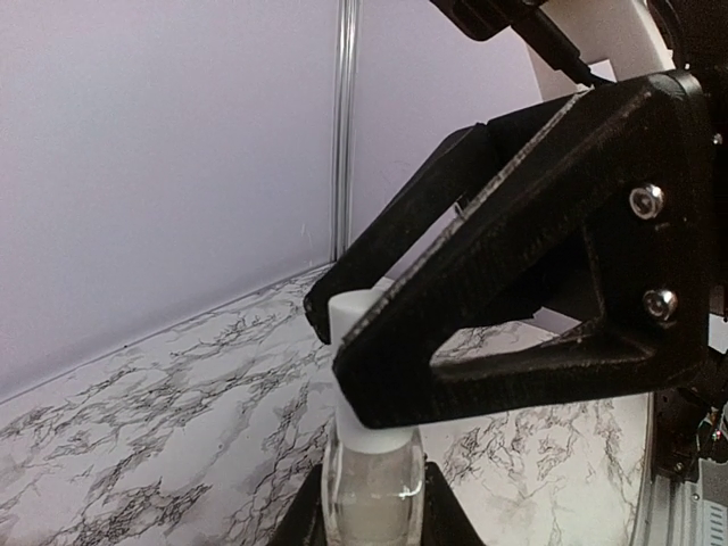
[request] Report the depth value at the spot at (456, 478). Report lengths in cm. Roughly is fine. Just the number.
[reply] 36
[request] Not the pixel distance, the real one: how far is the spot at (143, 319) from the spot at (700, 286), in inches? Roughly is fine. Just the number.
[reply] 27
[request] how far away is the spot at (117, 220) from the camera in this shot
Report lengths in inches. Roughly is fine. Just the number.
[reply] 20
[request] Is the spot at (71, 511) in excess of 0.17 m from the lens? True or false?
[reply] true
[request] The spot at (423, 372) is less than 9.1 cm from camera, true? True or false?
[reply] true
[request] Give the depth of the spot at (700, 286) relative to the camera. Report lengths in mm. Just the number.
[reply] 56
